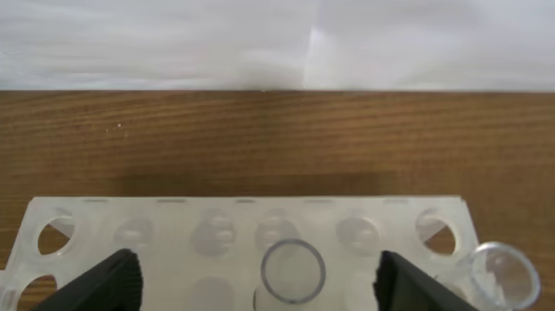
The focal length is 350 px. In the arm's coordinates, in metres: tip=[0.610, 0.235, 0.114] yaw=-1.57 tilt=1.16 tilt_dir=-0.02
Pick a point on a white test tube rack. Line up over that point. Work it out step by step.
White test tube rack: pixel (236, 262)
Spot straight below the gripper: (262, 294)
Offset right in the picture ≈ -0.010 m
Offset up in the picture ≈ 0.011 m
Picture right, in the arm's axes = (cos(yaw), sin(yaw)) = (cos(-1.57), sin(-1.57)) = (0.001, -1.000)
Picture up, in the arm's axes = (-sin(yaw), cos(yaw)) = (1.000, 0.001)
Move = offset right * picture right + offset up * picture up = -0.010 * (0.001, -1.000) + 0.011 * (1.000, 0.001) = (0.011, 0.010) m
Goal = tip + move = (0.610, 0.235) + (0.011, 0.010) = (0.621, 0.245) m
Length of the move = sqrt(0.011^2 + 0.010^2) = 0.015 m
Lined up before moving (within 0.02 m)? 0.015 < 0.02, so yes
